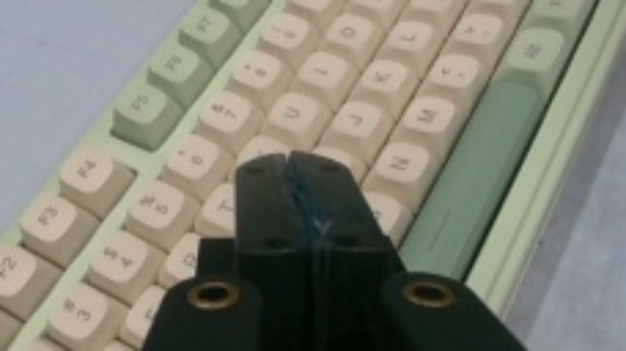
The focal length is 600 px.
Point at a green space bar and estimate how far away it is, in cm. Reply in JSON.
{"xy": [462, 201], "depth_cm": 16.0}
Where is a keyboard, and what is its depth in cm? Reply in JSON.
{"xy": [393, 45], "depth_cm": 19.1}
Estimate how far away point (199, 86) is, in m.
0.20
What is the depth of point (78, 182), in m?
0.18
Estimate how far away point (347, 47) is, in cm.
19.5
